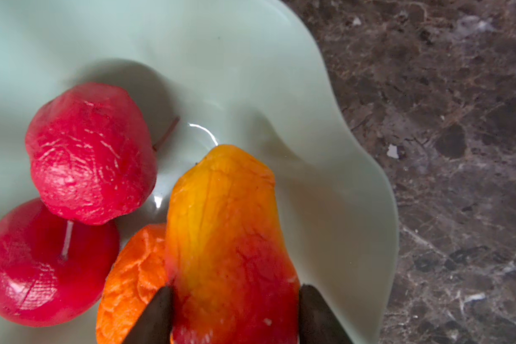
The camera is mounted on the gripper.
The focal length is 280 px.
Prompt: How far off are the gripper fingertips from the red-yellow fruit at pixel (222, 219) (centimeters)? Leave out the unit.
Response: 2.9

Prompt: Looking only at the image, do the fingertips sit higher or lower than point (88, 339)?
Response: higher

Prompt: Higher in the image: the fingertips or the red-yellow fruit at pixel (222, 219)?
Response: the red-yellow fruit at pixel (222, 219)

